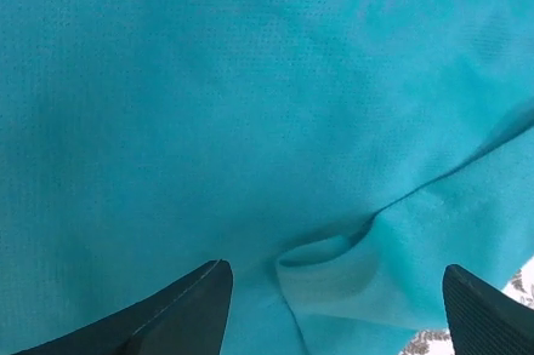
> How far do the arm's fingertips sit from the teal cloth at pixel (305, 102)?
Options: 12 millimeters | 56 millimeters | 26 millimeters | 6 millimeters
56 millimeters
